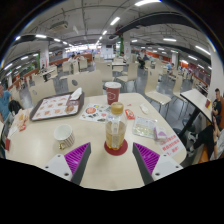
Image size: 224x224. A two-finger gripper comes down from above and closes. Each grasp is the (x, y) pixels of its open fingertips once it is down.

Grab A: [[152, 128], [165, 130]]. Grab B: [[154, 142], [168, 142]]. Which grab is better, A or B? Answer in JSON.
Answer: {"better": "A", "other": "slips"}

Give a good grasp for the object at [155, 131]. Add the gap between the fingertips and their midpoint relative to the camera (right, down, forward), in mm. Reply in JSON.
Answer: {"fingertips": [[151, 131], [167, 134]], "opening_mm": 87, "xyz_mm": [218, 100, 355]}

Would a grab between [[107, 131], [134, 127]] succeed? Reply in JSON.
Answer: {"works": false, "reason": "misses"}

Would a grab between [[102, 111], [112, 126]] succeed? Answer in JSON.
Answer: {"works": false, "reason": "slips"}

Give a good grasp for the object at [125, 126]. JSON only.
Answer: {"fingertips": [[102, 117], [130, 113]]}

